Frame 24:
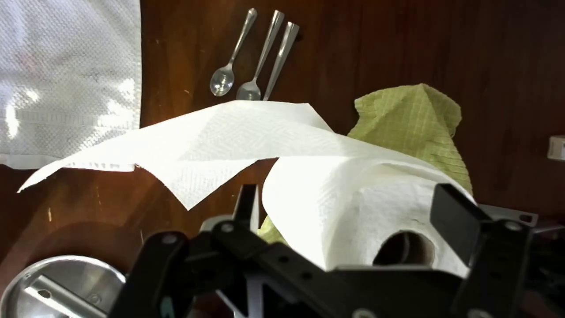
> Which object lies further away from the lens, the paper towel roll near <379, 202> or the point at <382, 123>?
The point at <382, 123>
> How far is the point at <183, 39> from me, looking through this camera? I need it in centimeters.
46.1 cm
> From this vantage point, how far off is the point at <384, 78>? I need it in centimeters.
51.8 cm
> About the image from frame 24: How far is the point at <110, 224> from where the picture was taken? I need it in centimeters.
47.9 cm
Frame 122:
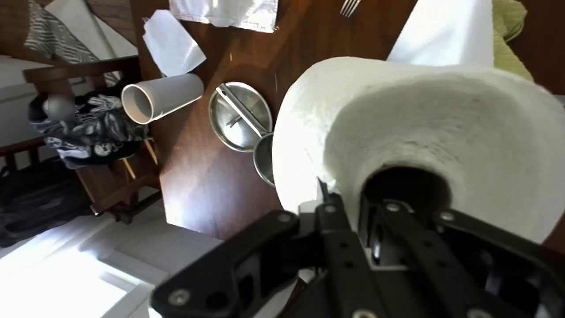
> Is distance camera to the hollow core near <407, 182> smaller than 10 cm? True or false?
False
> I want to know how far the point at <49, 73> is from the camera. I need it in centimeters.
85.1 cm
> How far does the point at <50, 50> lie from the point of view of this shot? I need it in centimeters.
191.0 cm
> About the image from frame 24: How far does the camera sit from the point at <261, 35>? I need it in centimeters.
47.6 cm
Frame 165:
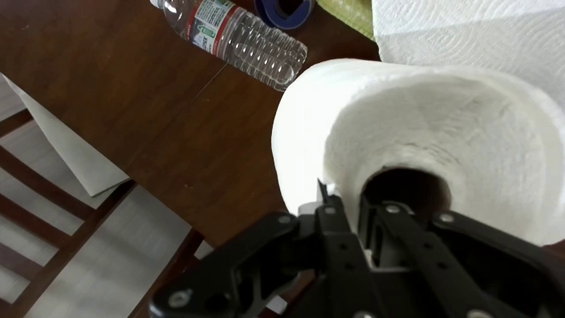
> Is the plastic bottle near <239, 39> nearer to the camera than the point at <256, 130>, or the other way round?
The plastic bottle near <239, 39>
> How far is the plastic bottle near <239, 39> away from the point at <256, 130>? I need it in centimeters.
14.7 cm
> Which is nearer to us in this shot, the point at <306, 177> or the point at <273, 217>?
The point at <273, 217>
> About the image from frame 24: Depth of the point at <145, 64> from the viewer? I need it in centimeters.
45.8 cm
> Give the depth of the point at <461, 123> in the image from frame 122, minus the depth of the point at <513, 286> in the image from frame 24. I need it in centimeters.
7.4 cm
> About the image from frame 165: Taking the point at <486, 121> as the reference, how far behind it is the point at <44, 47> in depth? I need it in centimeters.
35.5 cm
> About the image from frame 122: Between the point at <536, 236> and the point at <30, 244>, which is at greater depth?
The point at <30, 244>
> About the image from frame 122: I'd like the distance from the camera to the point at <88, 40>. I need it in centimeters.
176.1 cm
